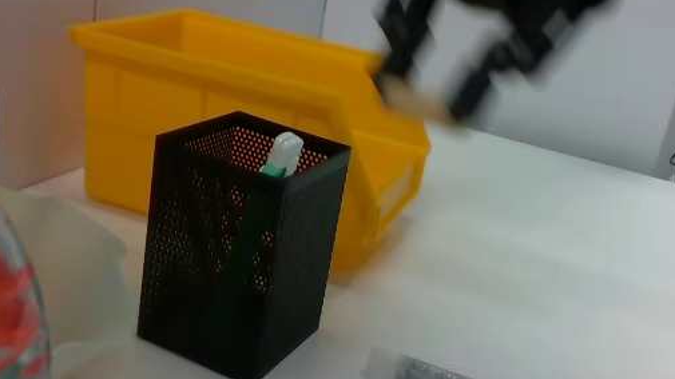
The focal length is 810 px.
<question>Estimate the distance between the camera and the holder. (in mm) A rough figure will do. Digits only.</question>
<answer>376</answer>
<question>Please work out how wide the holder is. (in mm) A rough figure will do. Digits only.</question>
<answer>96</answer>
